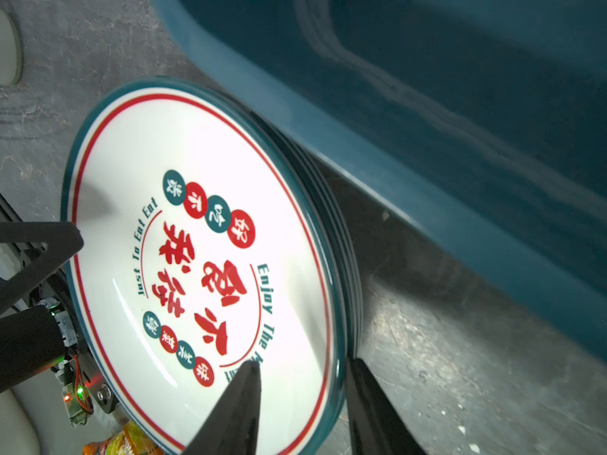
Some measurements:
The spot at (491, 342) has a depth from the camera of 10.9 centimeters.
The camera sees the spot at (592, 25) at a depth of 7.9 centimeters.
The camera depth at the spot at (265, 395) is 13.2 centimeters.
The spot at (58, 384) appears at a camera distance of 34.7 centimeters.
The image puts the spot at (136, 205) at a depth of 15.6 centimeters.
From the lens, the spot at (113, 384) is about 17.5 centimeters away.
